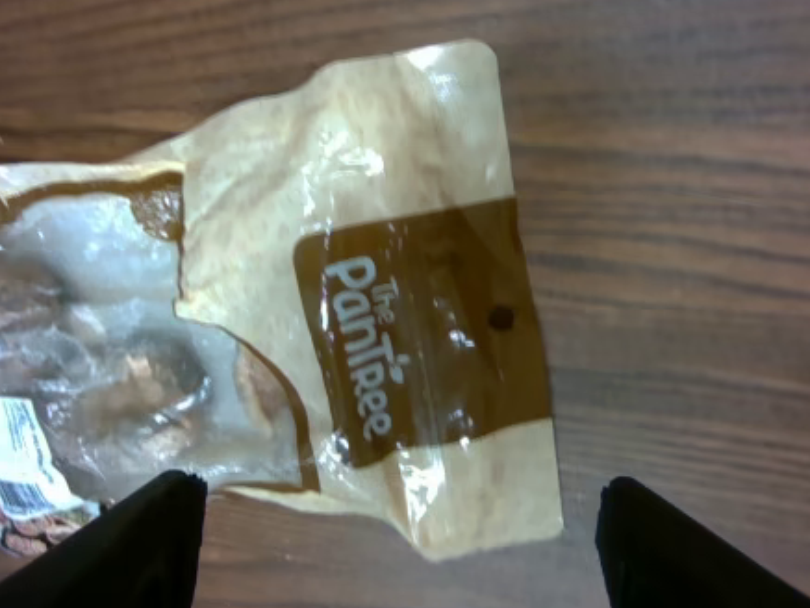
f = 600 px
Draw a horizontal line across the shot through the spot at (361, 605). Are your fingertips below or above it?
In the shot, the fingertips are above the spot at (361, 605).
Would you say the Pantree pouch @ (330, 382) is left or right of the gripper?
I'm going with left.
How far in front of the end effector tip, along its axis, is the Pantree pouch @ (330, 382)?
Estimated 0.067 meters.
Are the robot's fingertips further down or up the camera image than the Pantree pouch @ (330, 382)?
The robot's fingertips are further down in the camera image.
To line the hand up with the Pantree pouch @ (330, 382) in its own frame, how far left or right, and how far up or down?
It's 0.020 meters left and 0.022 meters down.
